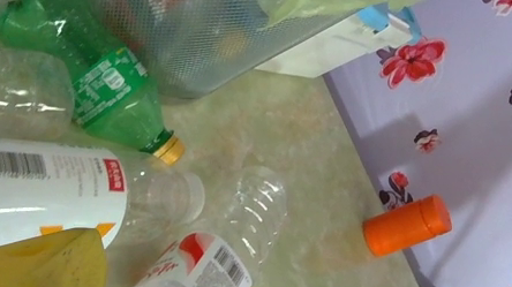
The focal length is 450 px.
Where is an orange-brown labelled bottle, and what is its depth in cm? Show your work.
Pixel: (413, 224)
Endpoints: (365, 241), (448, 210)
Size in pixels = sqrt((448 - 365)**2 + (241 - 210)**2) = 89 px
True size ~ 11.8 cm
Depth = focal length * true size / size in pixels = 450 * 11.8 / 89 = 59.7 cm
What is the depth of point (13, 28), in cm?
29.6
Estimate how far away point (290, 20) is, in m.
0.344
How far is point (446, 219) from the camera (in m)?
0.591
